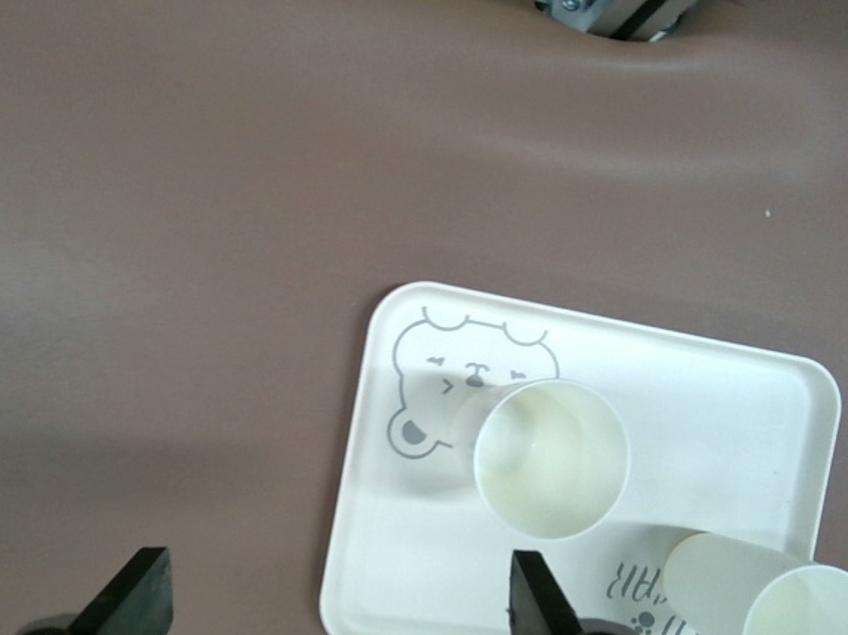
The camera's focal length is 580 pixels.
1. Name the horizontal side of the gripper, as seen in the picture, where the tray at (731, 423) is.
right
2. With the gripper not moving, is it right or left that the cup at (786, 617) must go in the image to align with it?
left
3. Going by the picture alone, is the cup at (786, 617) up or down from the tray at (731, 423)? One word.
down
